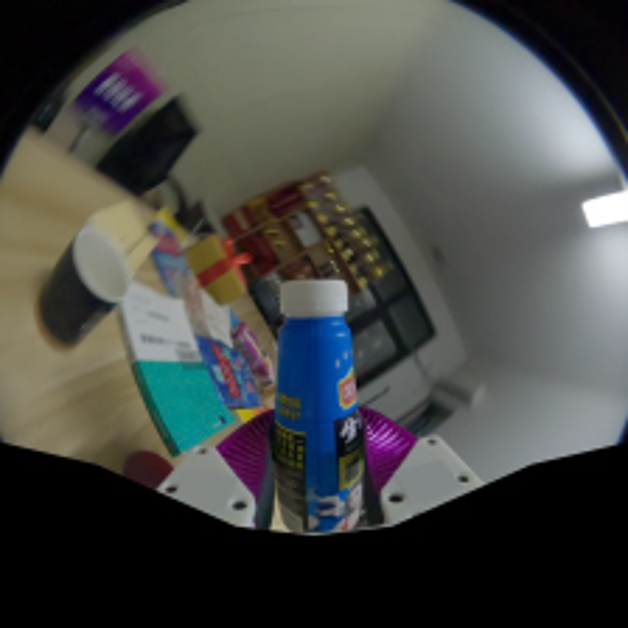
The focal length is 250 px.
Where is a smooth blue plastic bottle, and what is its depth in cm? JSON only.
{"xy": [315, 393], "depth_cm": 10.2}
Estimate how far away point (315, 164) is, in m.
2.755
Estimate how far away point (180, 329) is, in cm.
39.6
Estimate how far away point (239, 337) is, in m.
0.697
